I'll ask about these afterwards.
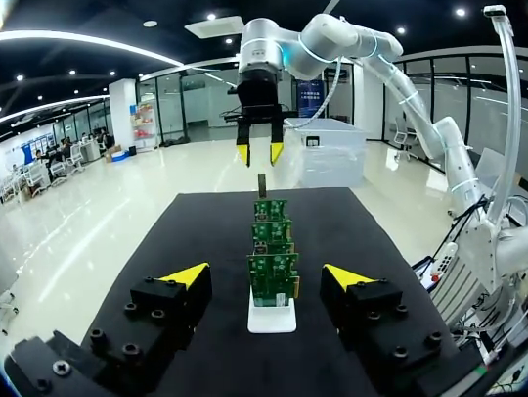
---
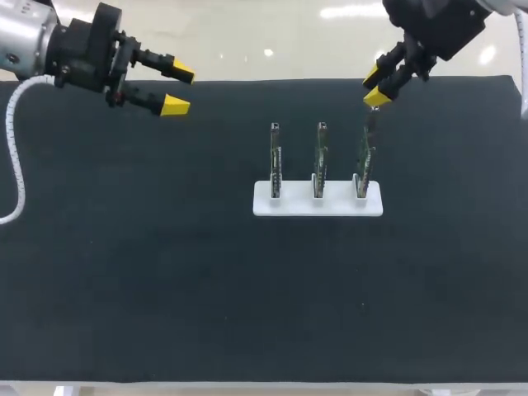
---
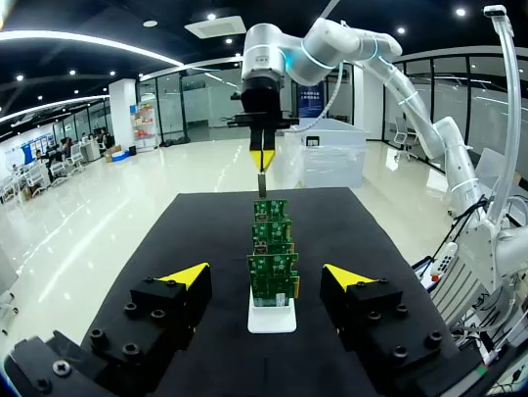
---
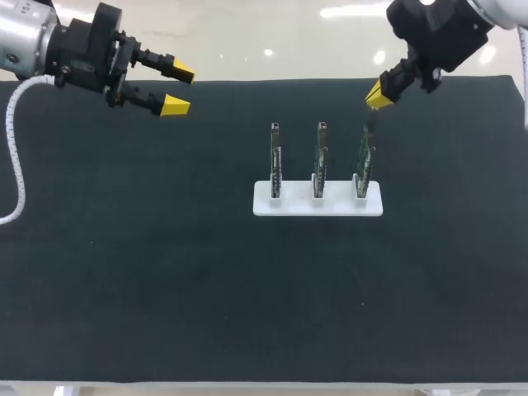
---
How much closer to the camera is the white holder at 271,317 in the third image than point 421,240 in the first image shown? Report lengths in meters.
1.23
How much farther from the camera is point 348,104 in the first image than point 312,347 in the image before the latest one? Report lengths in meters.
4.64
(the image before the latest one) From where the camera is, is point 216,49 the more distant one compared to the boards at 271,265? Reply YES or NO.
YES
